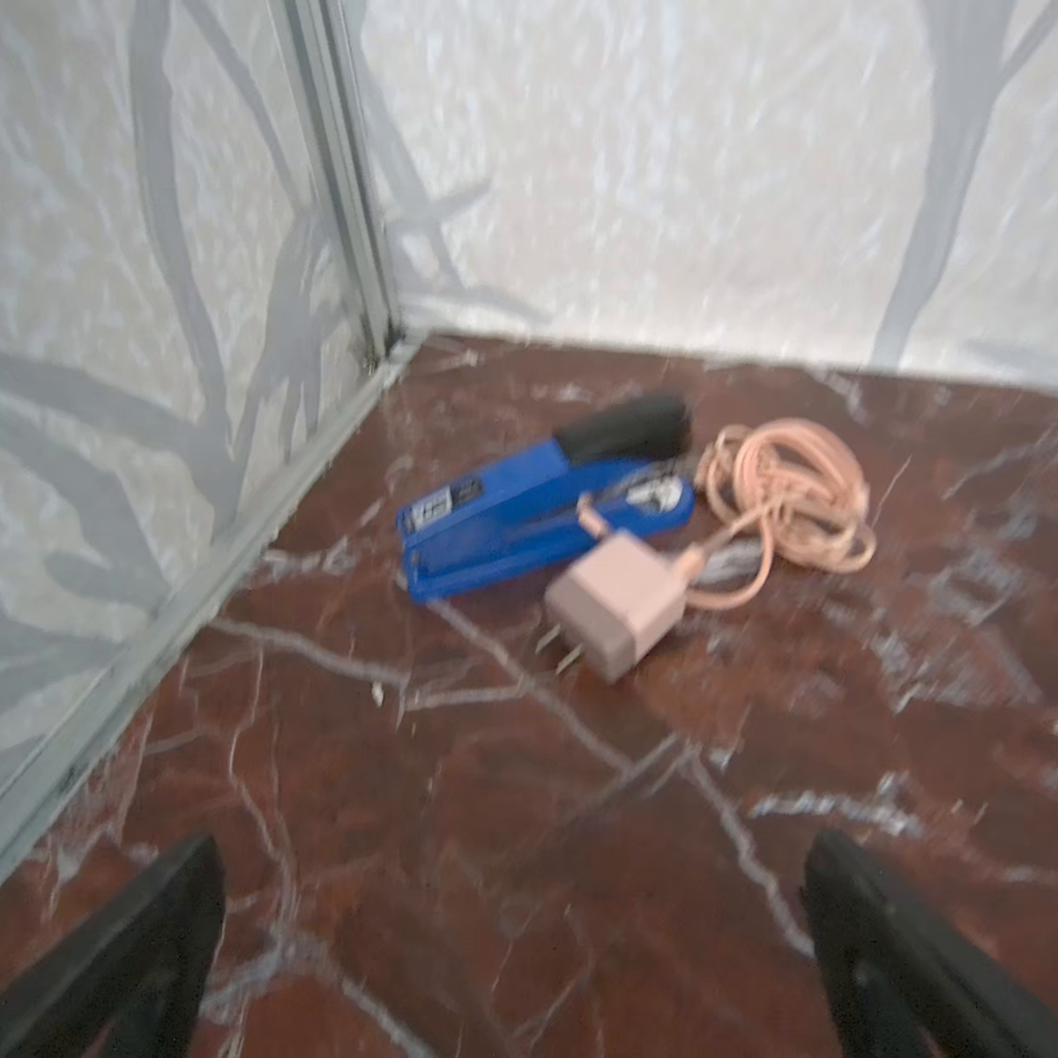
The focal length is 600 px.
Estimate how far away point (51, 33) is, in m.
0.258
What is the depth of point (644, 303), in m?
0.448
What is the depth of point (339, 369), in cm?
49.1
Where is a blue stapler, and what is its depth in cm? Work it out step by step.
Location: (490, 526)
Edges: (403, 540), (683, 454)
Size in the image = sqrt((683 - 403)^2 + (540 - 454)^2) = 293 px
Real size: about 13.6 cm
Distance = focal length * real size / size in the image = 600 * 13.6 / 293 = 27.8 cm
